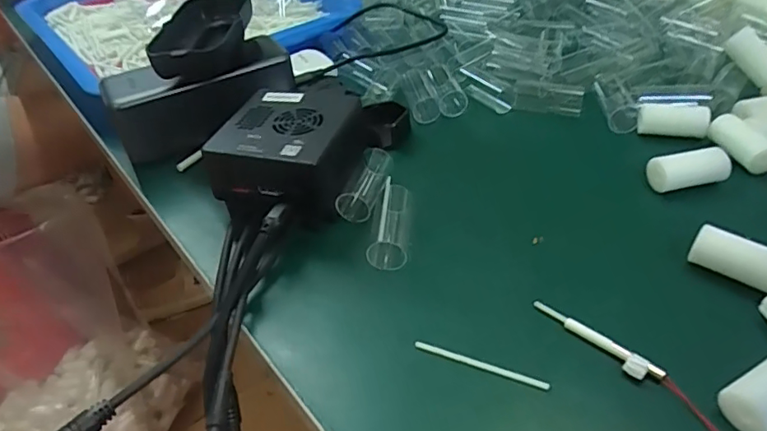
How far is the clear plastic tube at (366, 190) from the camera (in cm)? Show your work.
Endpoints: (382, 149), (346, 220)
Actual span ≈ 5.0 cm
Span in pixels = √((382 - 346)² + (220 - 149)²) = 80 px
Focal length ≈ 540 px
Depth = focal length × actual span / span in pixels = 540 × 5.0 / 80 = 33.8 cm
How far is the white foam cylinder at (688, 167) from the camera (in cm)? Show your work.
Endpoints: (646, 177), (731, 160)
Actual span ≈ 5.1 cm
Span in pixels = √((731 - 646)² + (177 - 160)²) = 87 px
Depth = focal length × actual span / span in pixels = 540 × 5.1 / 87 = 31.7 cm
